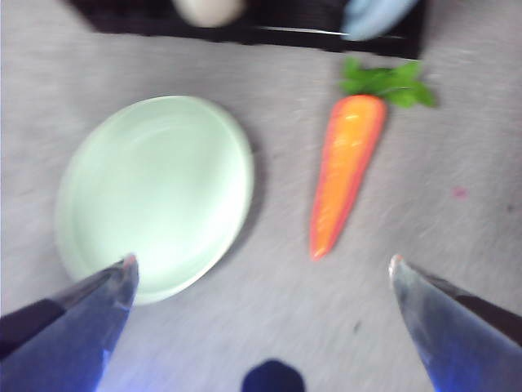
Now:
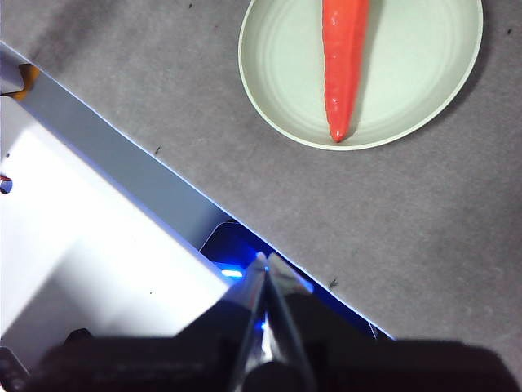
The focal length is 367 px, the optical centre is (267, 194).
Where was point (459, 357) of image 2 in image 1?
on the gripper
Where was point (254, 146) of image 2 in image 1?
hidden
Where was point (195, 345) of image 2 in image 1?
on the gripper
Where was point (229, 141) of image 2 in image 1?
hidden
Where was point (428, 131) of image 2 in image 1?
[239, 254]
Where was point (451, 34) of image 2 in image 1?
[233, 169]
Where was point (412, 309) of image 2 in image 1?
out of view
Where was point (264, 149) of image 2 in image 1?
hidden
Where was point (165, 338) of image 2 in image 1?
on the gripper
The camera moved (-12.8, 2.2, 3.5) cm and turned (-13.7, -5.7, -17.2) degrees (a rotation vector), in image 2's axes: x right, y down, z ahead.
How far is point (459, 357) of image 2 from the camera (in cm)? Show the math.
In image 1: it moves with the camera, so can't triangulate
Estimated depth: about 5.5 cm
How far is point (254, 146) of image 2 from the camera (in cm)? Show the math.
In image 1: hidden, so can't triangulate
Estimated depth: about 34.8 cm
